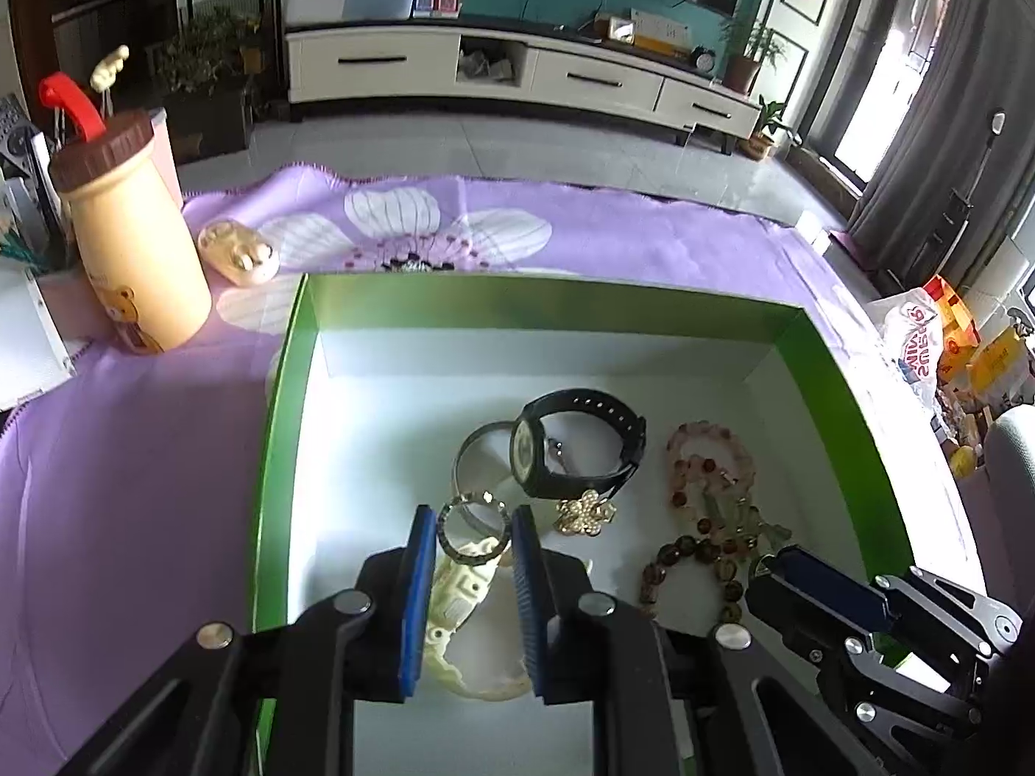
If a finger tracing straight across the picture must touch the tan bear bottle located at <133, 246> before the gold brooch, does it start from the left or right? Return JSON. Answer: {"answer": "left"}
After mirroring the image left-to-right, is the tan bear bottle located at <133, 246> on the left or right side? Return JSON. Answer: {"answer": "right"}
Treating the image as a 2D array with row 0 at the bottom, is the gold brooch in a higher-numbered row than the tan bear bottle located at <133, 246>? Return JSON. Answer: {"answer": "no"}
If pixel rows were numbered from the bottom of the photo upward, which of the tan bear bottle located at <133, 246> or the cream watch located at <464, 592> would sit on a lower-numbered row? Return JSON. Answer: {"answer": "the cream watch"}
